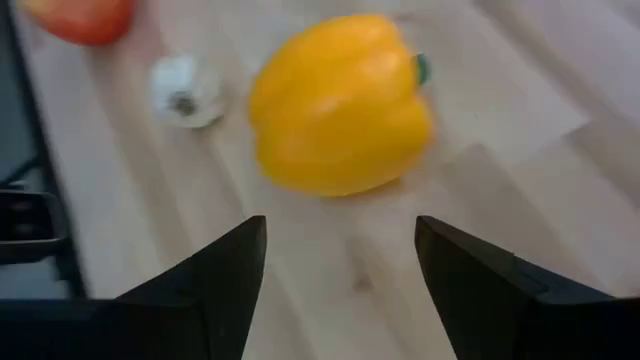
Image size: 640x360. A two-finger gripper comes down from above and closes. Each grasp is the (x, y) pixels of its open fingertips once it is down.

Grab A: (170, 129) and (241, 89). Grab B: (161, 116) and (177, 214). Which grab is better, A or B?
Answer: A

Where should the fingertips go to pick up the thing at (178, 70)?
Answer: [[176, 142], [227, 56]]

